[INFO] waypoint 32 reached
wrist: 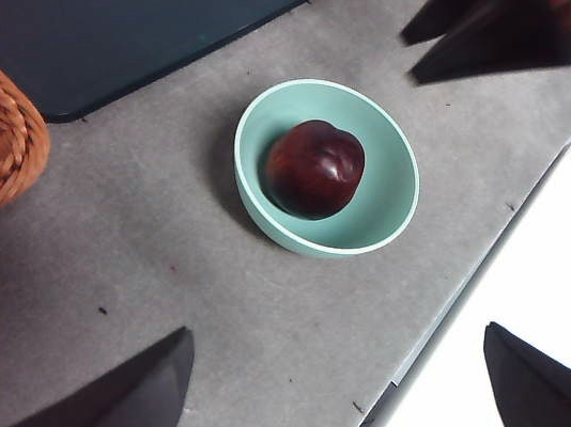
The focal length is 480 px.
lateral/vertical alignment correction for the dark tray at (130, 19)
5.8 in to the left, then 3.3 in up
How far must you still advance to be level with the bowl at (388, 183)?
8.6 in
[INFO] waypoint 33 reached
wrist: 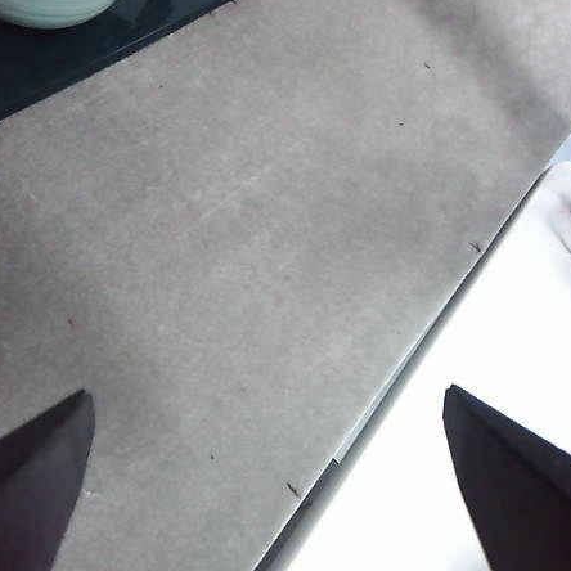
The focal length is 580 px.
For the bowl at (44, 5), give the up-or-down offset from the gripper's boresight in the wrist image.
3.5 in up
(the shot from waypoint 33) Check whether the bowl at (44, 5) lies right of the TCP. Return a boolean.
False
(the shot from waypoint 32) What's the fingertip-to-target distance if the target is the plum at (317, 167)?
7.0 in
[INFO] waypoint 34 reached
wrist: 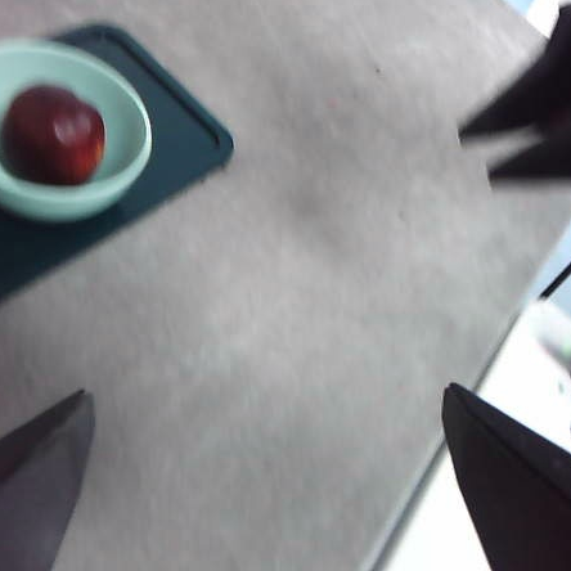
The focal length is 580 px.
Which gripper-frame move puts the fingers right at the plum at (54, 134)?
5.1 in to the left, then 0.8 in up, then 9.9 in forward
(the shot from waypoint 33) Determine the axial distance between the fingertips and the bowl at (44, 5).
8.3 in
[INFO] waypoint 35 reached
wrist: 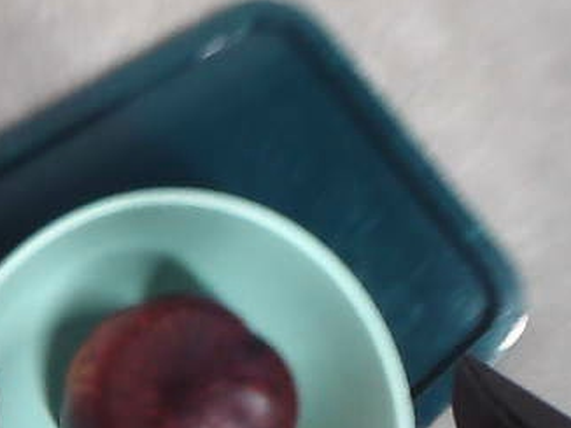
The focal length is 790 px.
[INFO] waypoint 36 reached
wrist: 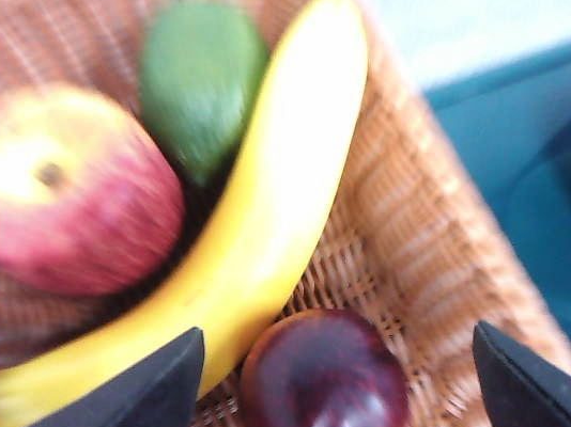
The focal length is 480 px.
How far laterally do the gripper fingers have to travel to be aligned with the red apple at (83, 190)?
3.4 in to the left
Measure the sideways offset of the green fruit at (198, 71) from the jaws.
2.3 in to the left
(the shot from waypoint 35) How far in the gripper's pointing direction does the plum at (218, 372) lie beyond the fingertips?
2.6 in
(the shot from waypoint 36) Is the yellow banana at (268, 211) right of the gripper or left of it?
Left
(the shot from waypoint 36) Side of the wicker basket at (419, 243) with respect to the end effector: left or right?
Right
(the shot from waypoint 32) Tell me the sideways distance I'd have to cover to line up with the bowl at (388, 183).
1.3 in to the right
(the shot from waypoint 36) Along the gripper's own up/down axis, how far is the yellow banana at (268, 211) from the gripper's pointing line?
0.4 in up
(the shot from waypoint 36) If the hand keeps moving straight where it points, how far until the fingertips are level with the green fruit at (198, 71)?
4.0 in
